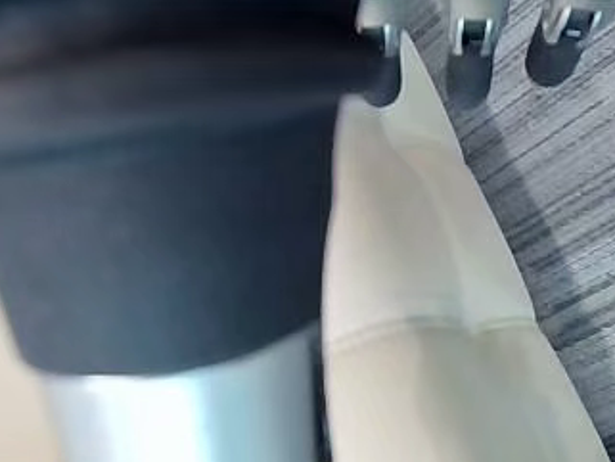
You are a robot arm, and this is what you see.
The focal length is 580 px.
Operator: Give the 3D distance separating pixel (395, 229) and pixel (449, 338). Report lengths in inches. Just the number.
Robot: 3.2
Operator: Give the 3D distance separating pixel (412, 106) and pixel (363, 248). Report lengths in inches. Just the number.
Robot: 8.6
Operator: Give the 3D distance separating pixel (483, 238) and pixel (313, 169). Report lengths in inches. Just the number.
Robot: 18.5
